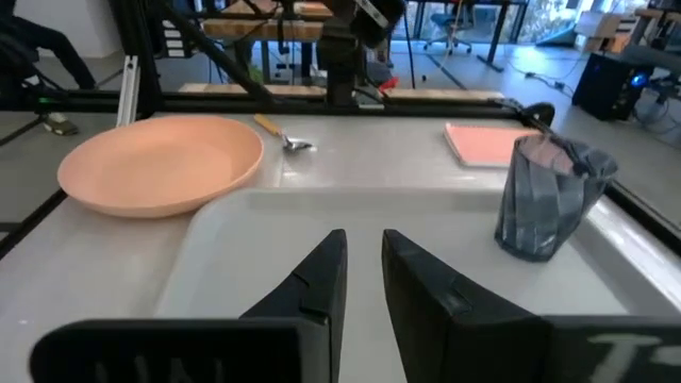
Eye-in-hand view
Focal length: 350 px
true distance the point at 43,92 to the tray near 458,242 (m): 0.78
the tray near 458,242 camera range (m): 0.38
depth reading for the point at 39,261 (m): 0.33
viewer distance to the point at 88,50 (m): 3.13
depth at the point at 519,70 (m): 3.68
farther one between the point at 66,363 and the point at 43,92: point at 43,92
